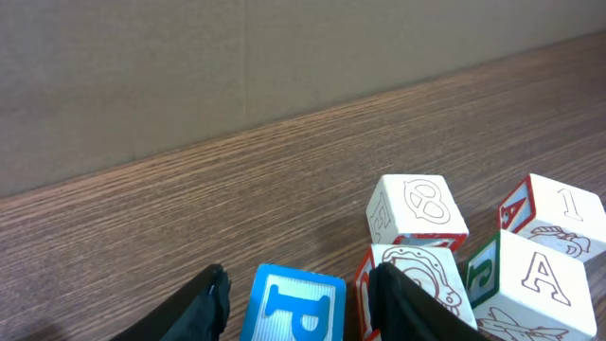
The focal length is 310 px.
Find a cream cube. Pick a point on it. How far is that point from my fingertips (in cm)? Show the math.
Where the fingertips would meet: pixel (300, 280), depth ≈ 9.5 cm
Cream cube: pixel (413, 214), depth ≈ 13.0 cm
Forward = object depth - fingertip depth = 13.0 - 9.5 = 3.5 cm
Right of the fingertips ≈ 4.8 cm
Down from the fingertips ≈ -1.5 cm
Straight-line distance = √(forward² + right² + down²) = √(3.5² + 4.8² + (-1.5)²) = 6.1 cm
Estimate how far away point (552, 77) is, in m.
0.31
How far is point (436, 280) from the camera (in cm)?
10.9
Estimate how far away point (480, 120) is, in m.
0.24
